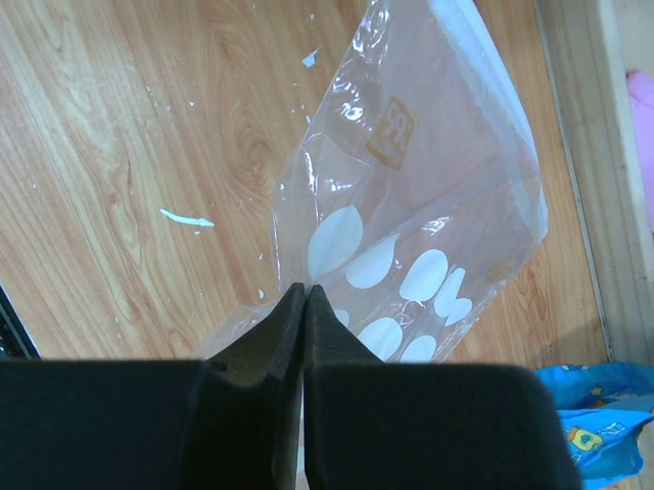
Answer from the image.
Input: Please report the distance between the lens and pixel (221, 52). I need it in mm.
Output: 253 mm
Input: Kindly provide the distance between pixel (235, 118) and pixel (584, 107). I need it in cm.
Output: 28.7 cm
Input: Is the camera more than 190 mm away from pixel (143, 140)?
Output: Yes
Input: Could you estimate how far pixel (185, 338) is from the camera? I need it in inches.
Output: 10.5 in
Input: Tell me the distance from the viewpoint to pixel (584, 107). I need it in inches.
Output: 13.0 in
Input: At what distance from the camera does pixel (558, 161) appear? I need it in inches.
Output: 14.3 in
